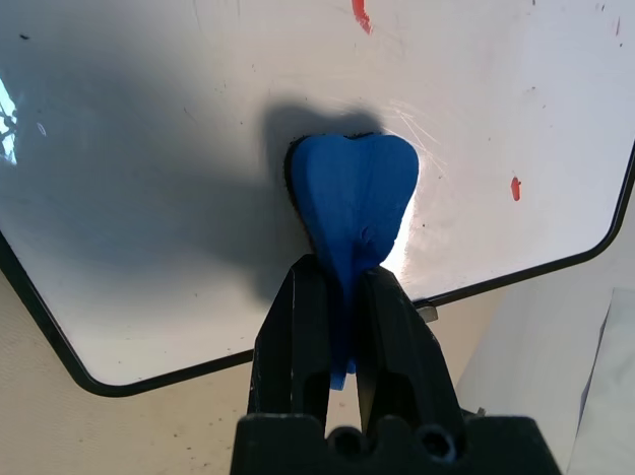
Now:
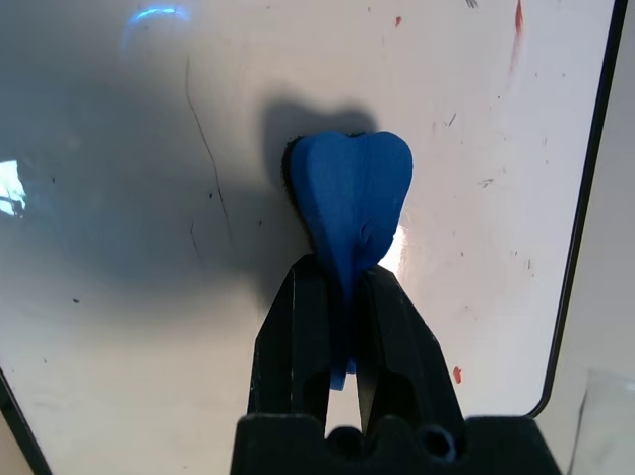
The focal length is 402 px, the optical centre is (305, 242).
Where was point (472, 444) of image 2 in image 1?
on the gripper
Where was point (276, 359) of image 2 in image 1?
on the gripper
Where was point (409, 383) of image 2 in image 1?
on the gripper
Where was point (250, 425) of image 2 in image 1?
on the gripper
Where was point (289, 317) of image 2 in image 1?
on the gripper
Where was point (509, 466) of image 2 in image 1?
on the gripper
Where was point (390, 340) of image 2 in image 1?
on the gripper
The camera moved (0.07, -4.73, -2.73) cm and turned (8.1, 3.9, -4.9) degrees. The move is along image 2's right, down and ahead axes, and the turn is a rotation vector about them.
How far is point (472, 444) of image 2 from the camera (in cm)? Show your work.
Same point in image 1: it moves with the camera, so can't triangulate
Depth by eye ≈ 6.1 cm
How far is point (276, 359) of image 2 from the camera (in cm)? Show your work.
Same point in image 1: it moves with the camera, so can't triangulate
Depth by eye ≈ 8.0 cm
